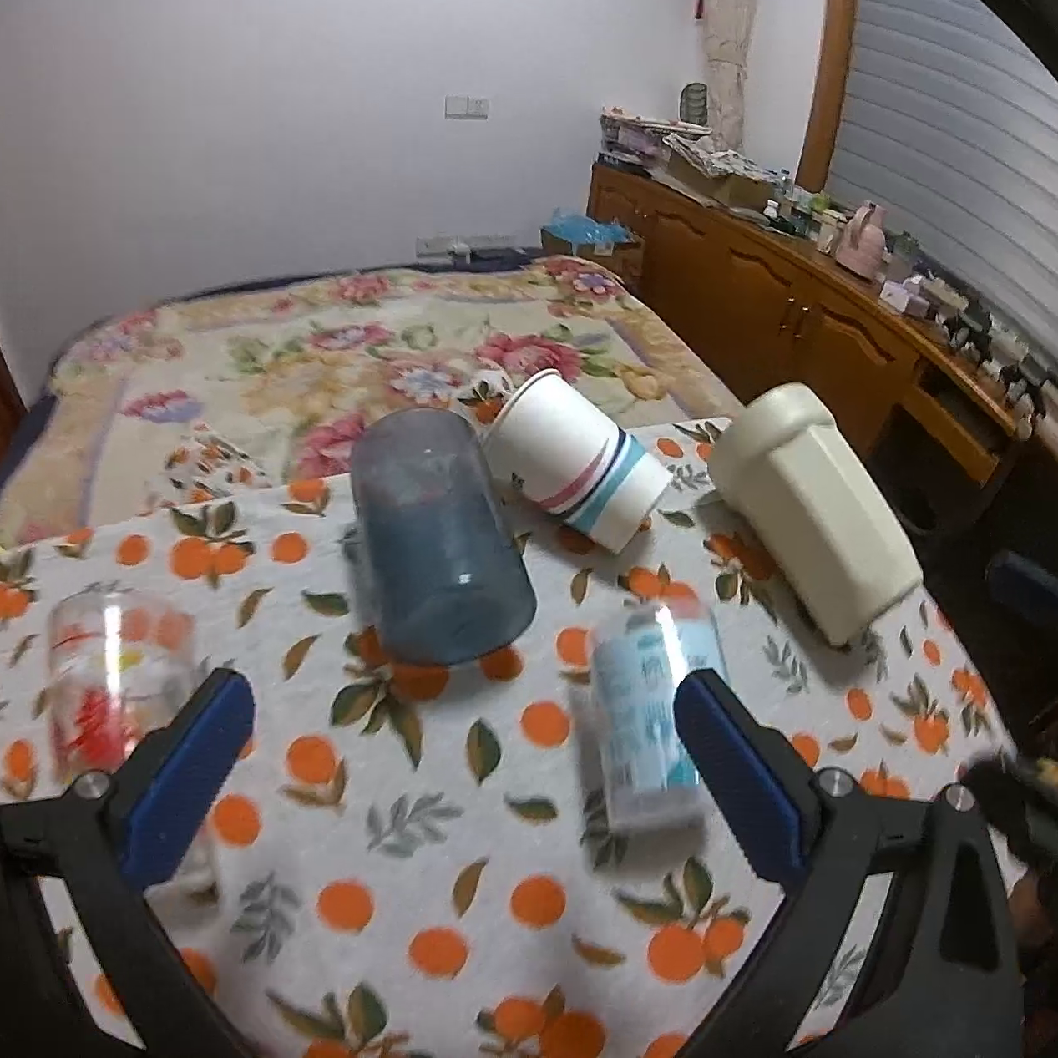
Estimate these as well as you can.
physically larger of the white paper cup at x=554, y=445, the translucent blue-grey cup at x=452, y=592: The translucent blue-grey cup.
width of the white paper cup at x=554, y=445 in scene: 58 millimetres.
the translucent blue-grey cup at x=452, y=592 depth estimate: 184 millimetres.
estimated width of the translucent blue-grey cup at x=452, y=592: 61 millimetres.
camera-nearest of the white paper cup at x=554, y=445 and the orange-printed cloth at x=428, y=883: The orange-printed cloth.
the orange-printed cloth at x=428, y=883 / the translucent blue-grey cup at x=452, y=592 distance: 112 millimetres.
